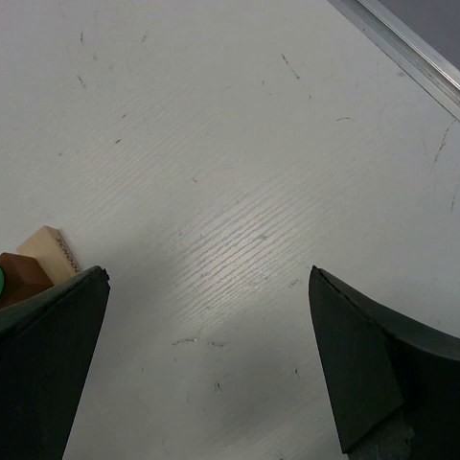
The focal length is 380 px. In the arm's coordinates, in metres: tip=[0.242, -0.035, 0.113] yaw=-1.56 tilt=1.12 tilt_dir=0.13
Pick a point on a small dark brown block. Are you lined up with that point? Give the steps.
Small dark brown block: at (26, 280)
Where the gripper would land if lowered vertically: (251, 294)
Offset right in the picture ≈ -0.140 m
Offset up in the picture ≈ 0.008 m
Picture right, in the arm's axes = (cos(yaw), sin(yaw)) = (cos(-1.56), sin(-1.56)) = (0.011, -1.000)
Picture up, in the arm's axes = (-sin(yaw), cos(yaw)) = (1.000, 0.011)
Move = offset right · picture right + offset up · picture up = -0.140 · (0.011, -1.000) + 0.008 · (1.000, 0.011) = (0.006, 0.140) m
Goal = tip + move = (0.242, -0.035) + (0.006, 0.140) = (0.248, 0.105) m
Length of the move = √(0.006² + 0.140²) = 0.140 m
Lined up (within 0.02 m)? 0.140 ≥ 0.02, so no
